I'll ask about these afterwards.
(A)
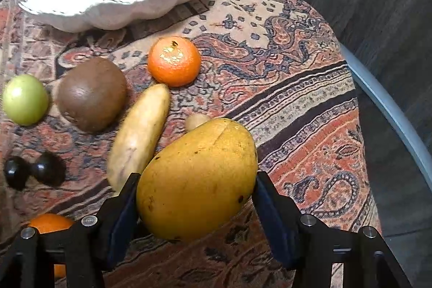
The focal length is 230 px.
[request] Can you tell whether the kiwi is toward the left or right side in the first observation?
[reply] Left
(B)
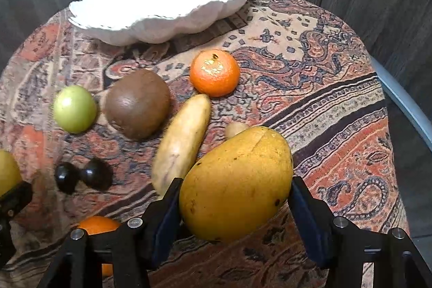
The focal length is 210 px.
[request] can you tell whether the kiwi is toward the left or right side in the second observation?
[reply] Left
